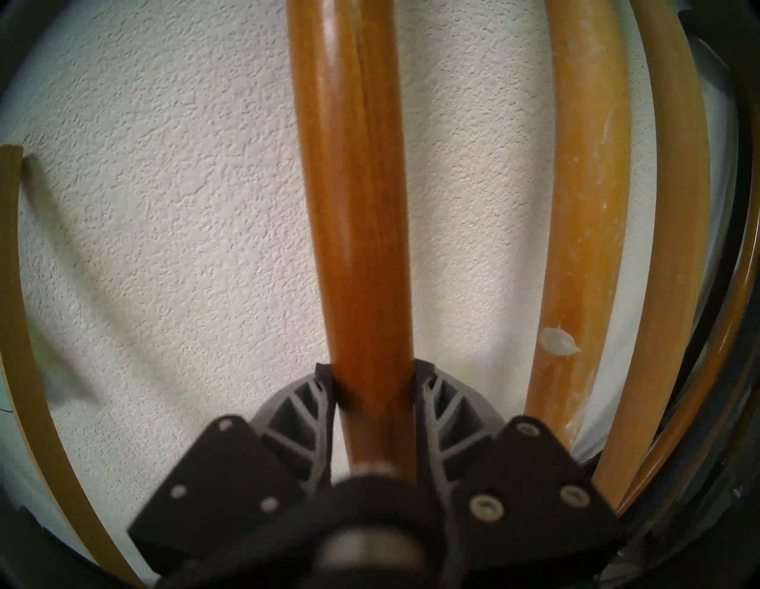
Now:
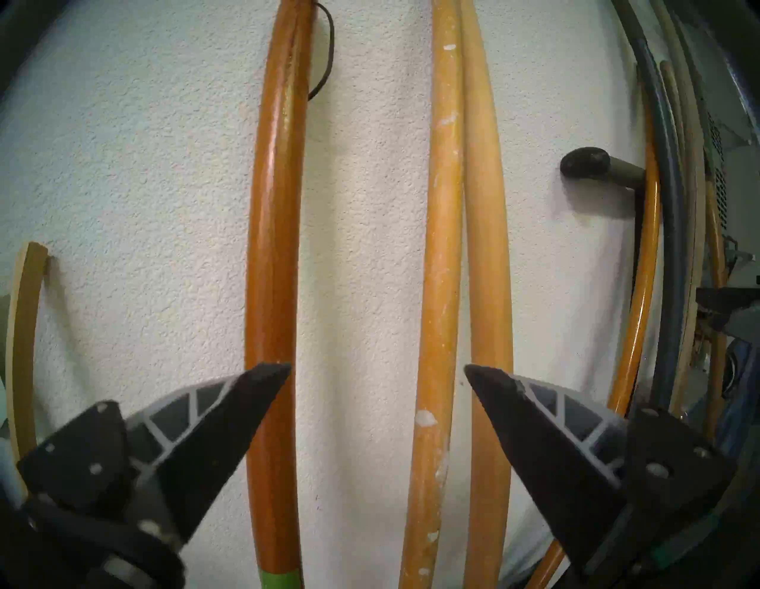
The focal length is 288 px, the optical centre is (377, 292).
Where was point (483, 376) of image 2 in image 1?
on the gripper
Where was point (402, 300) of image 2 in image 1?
[537, 151]
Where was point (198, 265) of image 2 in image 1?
[238, 107]
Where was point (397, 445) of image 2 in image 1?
[507, 342]
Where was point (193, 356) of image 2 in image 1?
[254, 253]
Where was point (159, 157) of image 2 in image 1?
out of view
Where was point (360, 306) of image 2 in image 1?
[484, 159]
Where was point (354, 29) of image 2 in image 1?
out of view
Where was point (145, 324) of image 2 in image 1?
[174, 216]
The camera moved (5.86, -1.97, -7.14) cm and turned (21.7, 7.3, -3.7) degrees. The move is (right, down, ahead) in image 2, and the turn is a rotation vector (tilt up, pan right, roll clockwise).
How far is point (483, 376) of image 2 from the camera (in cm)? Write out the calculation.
In image 1: it moves with the camera, so can't triangulate
Estimated depth ≈ 10.2 cm
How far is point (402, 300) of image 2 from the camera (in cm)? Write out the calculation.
In image 1: (537, 151)
Lens distortion: too large to triangulate
Estimated depth ≈ 27.7 cm
